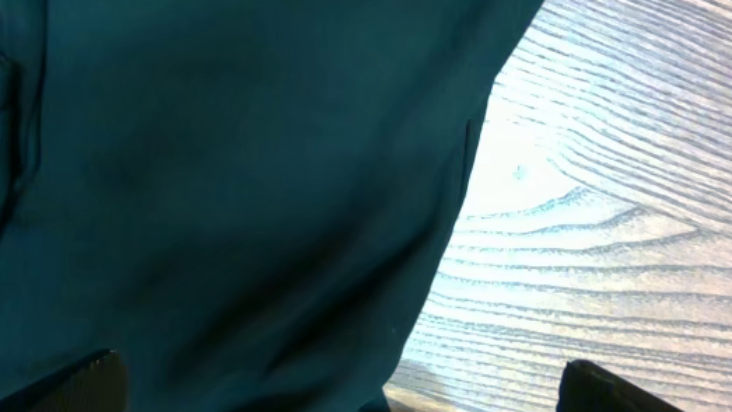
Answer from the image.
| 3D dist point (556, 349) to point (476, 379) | 1.7 inches |
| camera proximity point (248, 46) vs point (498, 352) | point (248, 46) |
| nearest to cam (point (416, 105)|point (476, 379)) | point (416, 105) |
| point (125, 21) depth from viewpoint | 7.0 inches |
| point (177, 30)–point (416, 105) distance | 4.1 inches |
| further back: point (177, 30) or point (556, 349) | point (556, 349) |
